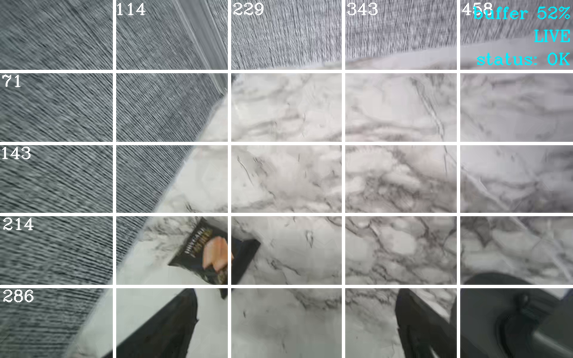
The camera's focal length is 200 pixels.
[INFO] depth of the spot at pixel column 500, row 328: 129 millimetres
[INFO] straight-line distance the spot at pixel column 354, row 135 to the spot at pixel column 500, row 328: 197 millimetres
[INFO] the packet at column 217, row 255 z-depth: 179 millimetres
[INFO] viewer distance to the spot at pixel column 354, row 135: 253 millimetres
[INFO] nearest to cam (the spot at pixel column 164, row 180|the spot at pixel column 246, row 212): the spot at pixel column 246, row 212
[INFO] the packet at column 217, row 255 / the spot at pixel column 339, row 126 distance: 205 millimetres
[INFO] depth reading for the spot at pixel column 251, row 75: 399 millimetres
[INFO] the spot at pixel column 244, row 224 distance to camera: 214 millimetres
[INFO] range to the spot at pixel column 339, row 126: 268 millimetres
